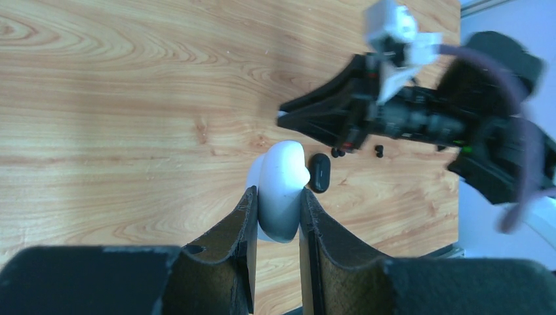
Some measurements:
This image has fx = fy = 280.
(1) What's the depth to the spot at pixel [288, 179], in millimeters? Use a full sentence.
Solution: From where the picture was taken, the spot at pixel [288, 179] is about 134 millimeters away.
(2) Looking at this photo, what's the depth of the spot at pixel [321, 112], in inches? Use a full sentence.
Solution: Measured from the camera, the spot at pixel [321, 112] is 11.9 inches away.
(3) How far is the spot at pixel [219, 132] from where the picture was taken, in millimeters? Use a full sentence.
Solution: From the viewpoint of this photo, the spot at pixel [219, 132] is 383 millimeters away.
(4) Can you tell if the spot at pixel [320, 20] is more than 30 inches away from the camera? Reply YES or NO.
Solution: NO
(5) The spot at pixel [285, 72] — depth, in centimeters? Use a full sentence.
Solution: The distance from the camera to the spot at pixel [285, 72] is 44.8 centimeters.
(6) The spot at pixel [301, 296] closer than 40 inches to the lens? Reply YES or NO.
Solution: YES
